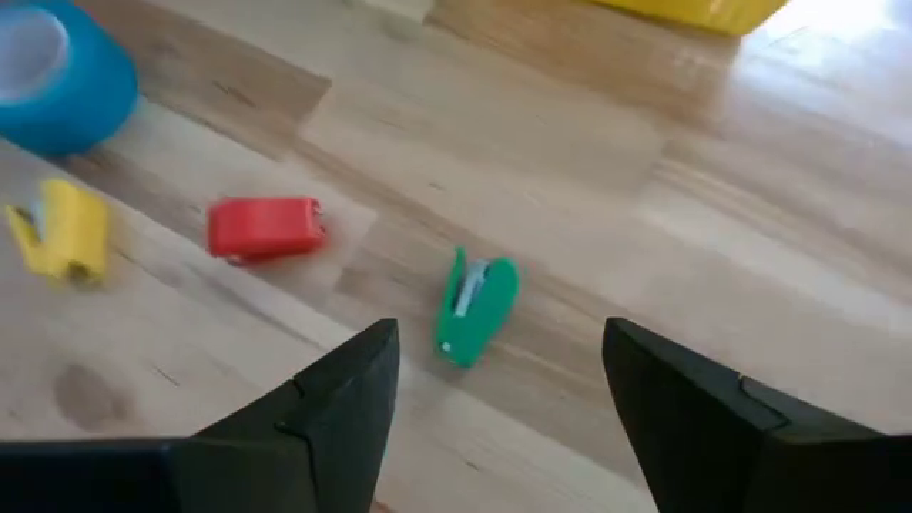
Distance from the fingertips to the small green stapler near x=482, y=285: 5.0 centimeters.
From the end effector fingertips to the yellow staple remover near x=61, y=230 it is 17.2 centimeters.
